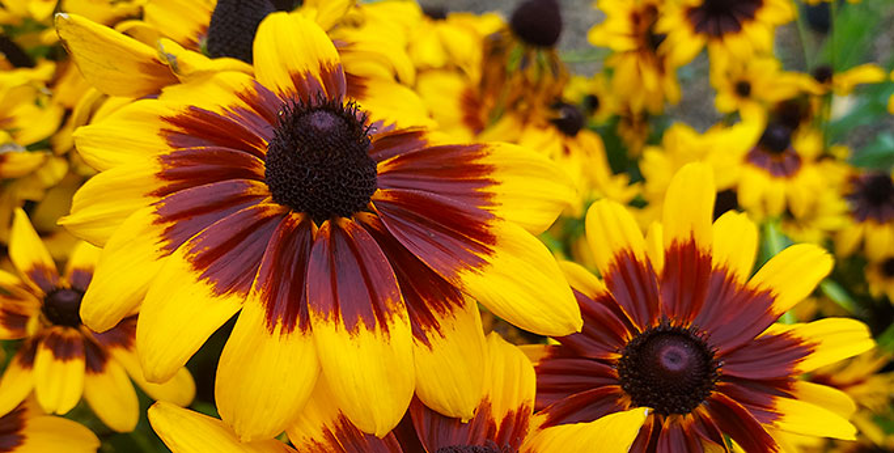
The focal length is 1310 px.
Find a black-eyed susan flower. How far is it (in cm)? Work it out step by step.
Location: (314, 241)
Opposite edges: (87, 186), (573, 304)
Apparent size = sqrt((573 - 87)^2 + (304 - 186)^2) = 500 px
Physical size ≈ 9.2 cm
Distance from the camera = focal length * physical size / apparent size = 1310 * 9.2 / 500 = 24.1 cm
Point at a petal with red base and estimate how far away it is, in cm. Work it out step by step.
Location: (359, 326)
Opposite edges: (338, 221), (385, 434)
Apparent size = sqrt((385 - 338)^2 + (434 - 221)^2) = 218 px
Physical size ≈ 3.8 cm
Distance from the camera = focal length * physical size / apparent size = 1310 * 3.8 / 218 = 22.8 cm
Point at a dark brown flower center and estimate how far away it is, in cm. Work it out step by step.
Location: (321, 160)
Opposite edges: (309, 102), (333, 216)
Apparent size = sqrt((333 - 309)^2 + (216 - 102)^2) = 116 px
Physical size ≈ 2.2 cm
Distance from the camera = focal length * physical size / apparent size = 1310 * 2.2 / 116 = 24.8 cm
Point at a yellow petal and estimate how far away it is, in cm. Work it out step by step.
Location: (113, 58)
Opposite edges: (56, 25), (161, 87)
Apparent size = sqrt((161 - 56)^2 + (87 - 25)^2) = 122 px
Physical size ≈ 2.4 cm
Distance from the camera = focal length * physical size / apparent size = 1310 * 2.4 / 122 = 25.8 cm
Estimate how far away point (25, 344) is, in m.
0.306
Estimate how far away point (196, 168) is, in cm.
24.6
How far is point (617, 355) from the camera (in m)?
0.277
